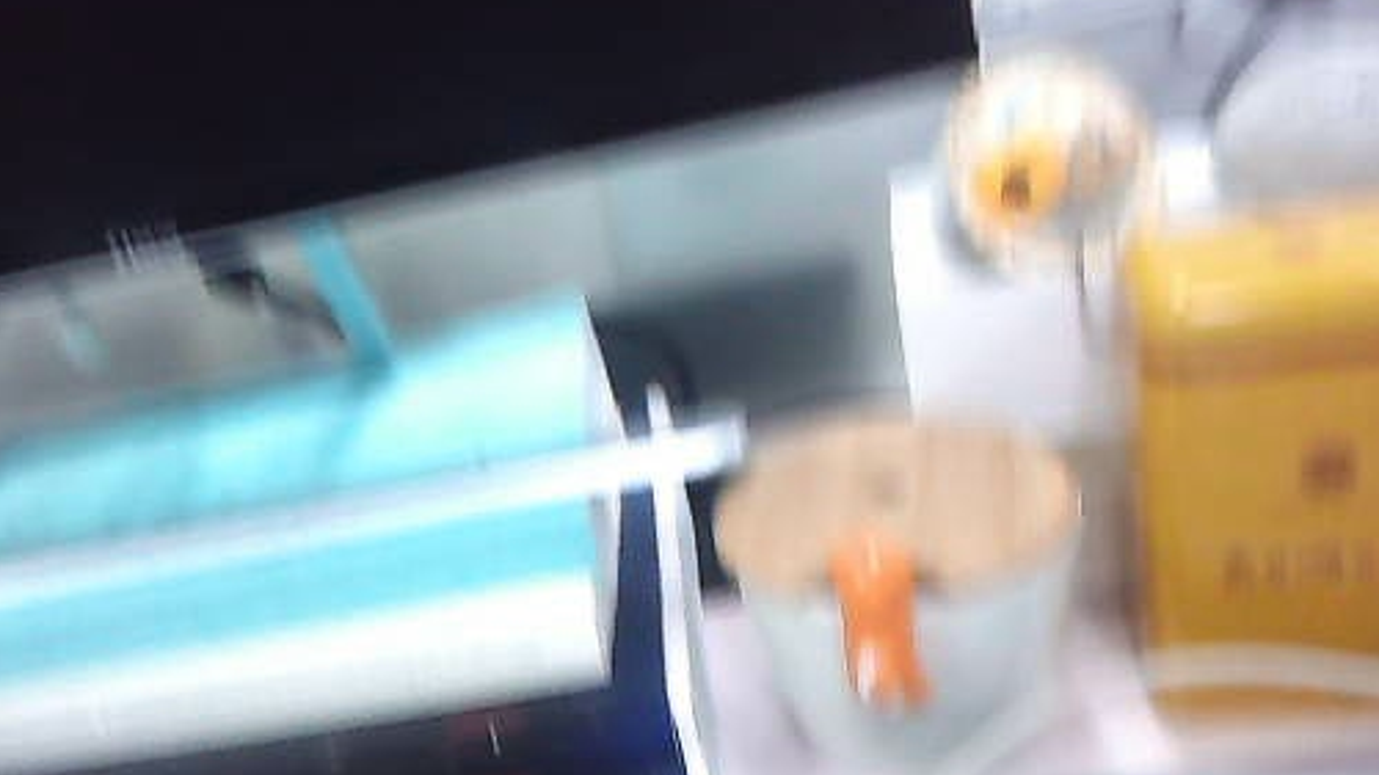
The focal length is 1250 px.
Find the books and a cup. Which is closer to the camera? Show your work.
Books: at (222, 613), depth ≈ 39.4 cm
Cup: at (894, 588), depth ≈ 32.8 cm
Comparison: 32.8 < 39.4
Closer: cup
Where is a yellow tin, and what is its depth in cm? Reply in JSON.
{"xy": [1283, 437], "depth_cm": 33.2}
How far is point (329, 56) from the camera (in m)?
0.39
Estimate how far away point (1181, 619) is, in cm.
36.8
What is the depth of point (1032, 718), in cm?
38.4
